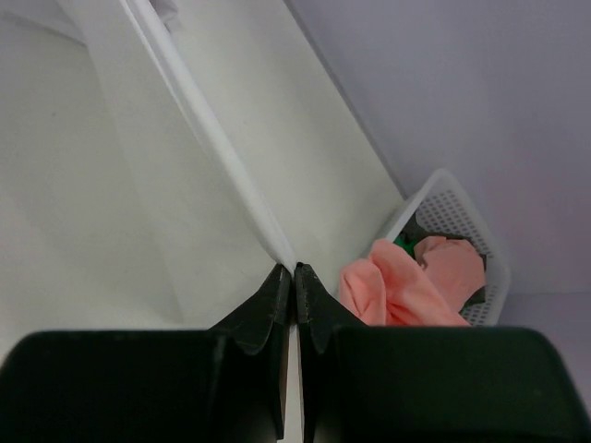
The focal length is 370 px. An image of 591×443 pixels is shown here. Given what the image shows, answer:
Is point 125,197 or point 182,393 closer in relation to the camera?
point 182,393

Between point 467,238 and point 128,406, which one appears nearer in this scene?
point 128,406

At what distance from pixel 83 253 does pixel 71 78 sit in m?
0.21

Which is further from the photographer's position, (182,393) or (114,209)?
(114,209)

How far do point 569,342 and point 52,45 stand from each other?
80.7 cm

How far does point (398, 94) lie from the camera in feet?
2.07

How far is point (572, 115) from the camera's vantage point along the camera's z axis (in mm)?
486

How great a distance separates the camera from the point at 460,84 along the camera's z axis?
55.5 cm

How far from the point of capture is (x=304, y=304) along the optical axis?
9.7cm

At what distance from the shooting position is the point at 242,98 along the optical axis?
0.55m

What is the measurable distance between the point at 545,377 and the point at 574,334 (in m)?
0.68

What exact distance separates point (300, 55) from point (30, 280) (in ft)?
1.72

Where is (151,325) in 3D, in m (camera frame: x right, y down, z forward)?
(-0.163, 0.122, 0.419)

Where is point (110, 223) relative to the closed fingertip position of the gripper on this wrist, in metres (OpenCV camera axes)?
(-0.209, -0.016, 0.267)

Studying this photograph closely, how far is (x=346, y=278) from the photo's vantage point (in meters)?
0.45

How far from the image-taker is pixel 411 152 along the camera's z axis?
0.68m

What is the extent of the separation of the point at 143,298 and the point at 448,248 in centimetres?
48.2

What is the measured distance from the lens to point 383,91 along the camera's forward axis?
64.4 cm

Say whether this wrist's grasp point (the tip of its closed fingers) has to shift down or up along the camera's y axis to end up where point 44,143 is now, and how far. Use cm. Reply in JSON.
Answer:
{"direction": "up", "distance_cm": 10.5}

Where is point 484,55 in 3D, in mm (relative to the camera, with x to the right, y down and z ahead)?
(274, -235, 514)

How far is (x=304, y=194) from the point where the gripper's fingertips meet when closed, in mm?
432

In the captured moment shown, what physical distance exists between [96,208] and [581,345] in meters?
0.69

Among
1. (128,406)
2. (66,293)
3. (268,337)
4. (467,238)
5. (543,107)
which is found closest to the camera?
(128,406)

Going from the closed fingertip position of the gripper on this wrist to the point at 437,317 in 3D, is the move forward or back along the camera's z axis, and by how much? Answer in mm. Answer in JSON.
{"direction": "forward", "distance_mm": 242}

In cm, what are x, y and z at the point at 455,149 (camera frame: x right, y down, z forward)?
(27.8, -12.1, 61.6)

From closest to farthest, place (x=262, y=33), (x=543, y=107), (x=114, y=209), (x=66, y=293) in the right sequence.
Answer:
(x=66, y=293) → (x=114, y=209) → (x=543, y=107) → (x=262, y=33)

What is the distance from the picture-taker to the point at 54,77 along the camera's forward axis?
414 mm
